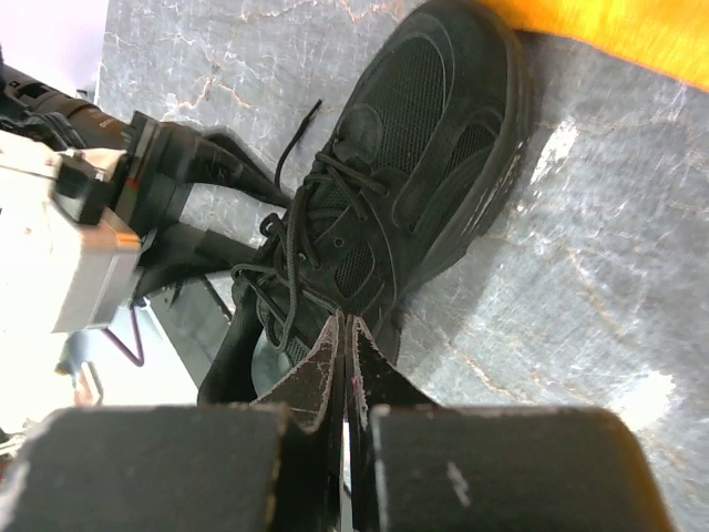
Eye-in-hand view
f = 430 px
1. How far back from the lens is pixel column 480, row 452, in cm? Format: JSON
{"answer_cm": 3.2}
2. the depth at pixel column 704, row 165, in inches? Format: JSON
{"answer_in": 7.1}
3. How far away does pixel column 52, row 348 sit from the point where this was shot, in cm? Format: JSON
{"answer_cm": 82.6}
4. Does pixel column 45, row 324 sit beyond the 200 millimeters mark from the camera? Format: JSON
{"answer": false}
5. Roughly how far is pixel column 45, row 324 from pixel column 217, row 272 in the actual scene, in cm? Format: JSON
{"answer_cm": 12.2}
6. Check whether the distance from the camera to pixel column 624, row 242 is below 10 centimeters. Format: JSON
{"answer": false}
